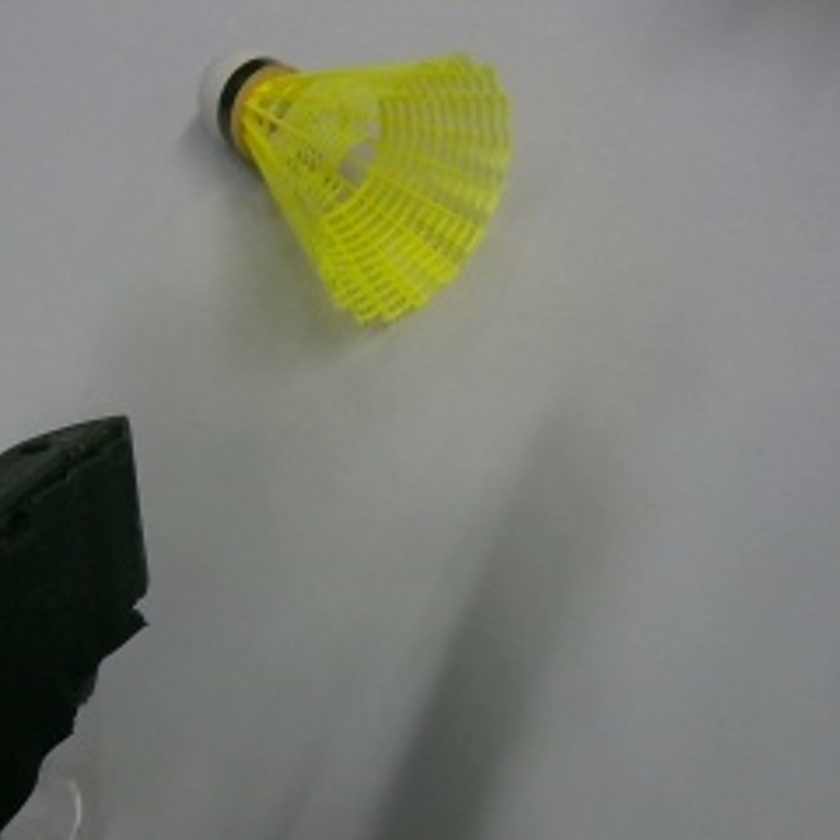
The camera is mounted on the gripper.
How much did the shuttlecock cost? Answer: Can't tell from the photo
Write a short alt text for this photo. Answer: A yellow shuttlecock lies on a plain pale grey surface, with a dark gripper part at the left edge.
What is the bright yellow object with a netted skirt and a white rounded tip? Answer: A badminton shuttlecock
the depth at the shuttlecock near 379,173? Answer: 8.1 inches
Can I get the width of the shuttlecock near 379,173? Answer: 2.4 inches
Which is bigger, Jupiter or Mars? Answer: Jupiter is much bigger than Mars.
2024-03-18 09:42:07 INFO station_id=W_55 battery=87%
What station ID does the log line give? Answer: The station ID in the log line is W_55.
